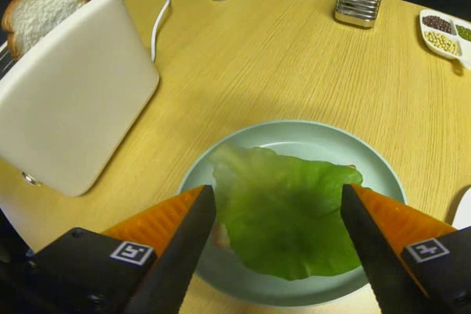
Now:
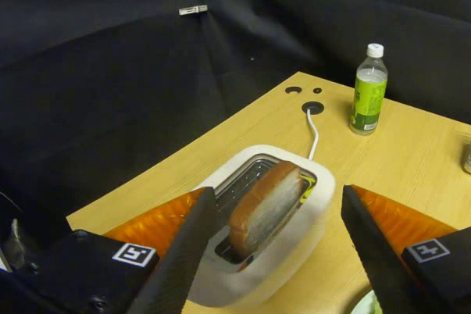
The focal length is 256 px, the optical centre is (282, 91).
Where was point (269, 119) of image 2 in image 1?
[136, 9]
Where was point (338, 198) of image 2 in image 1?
[182, 50]
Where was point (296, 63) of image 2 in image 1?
out of view
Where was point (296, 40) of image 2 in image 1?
out of view
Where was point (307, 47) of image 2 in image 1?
out of view
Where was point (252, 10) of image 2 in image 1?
out of view
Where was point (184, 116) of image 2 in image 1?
hidden
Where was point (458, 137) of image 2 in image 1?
out of view
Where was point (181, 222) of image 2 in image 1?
on the gripper
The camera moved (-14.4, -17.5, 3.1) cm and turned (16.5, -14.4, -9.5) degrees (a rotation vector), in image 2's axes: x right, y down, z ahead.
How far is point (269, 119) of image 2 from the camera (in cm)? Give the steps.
Match in image 1: (136, 9)
Lens distortion: too large to triangulate
Depth by eye ≈ 59.6 cm
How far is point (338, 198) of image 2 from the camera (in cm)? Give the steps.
Match in image 1: (182, 50)
Lens distortion: too large to triangulate
Depth by eye ≈ 37.8 cm
